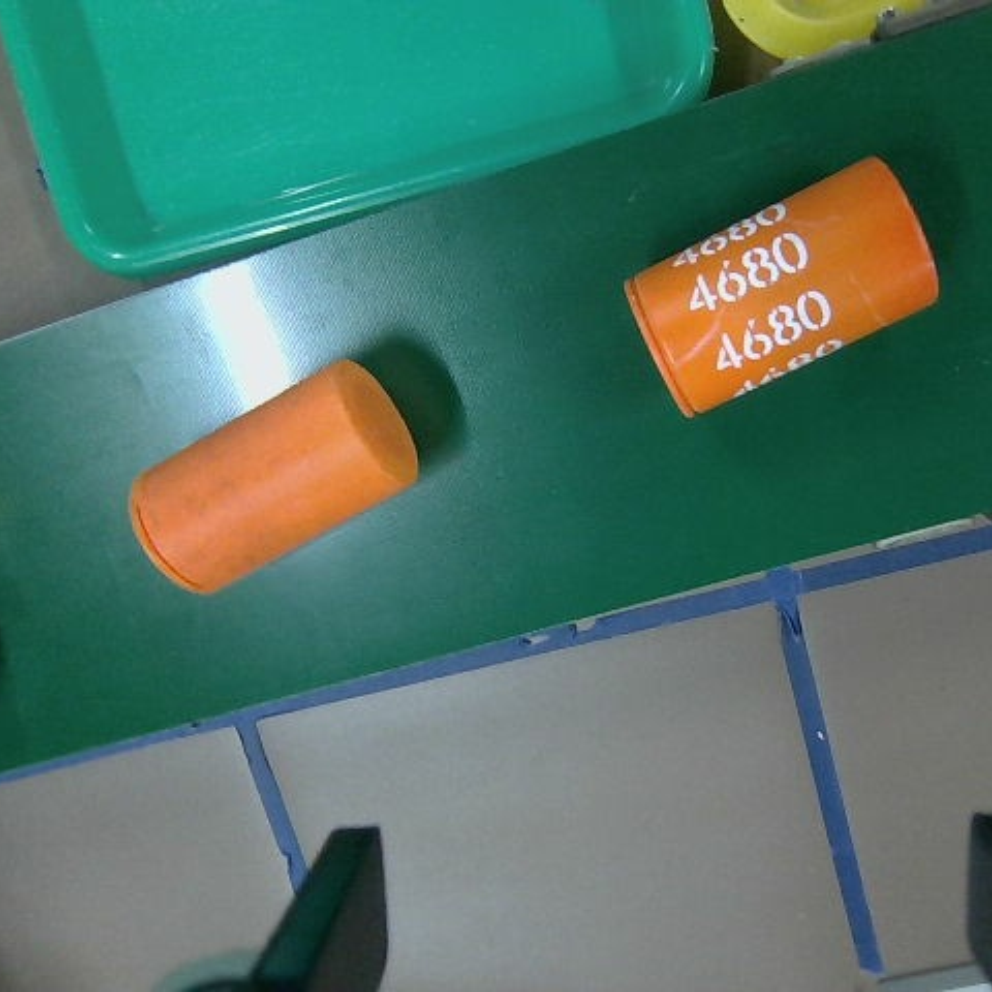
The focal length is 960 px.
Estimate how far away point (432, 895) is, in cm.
44.3
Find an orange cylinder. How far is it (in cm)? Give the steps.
Pixel: (831, 263)
Endpoints: (652, 354), (918, 221)
Size in the image = sqrt((918 - 652)**2 + (354 - 221)**2) = 297 px
True size ~ 7.7 cm
Depth = focal length * true size / size in the image = 960 * 7.7 / 297 = 24.9 cm
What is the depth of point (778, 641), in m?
0.40
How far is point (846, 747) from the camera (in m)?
0.41
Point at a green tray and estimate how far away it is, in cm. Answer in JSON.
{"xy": [207, 133], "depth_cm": 37.6}
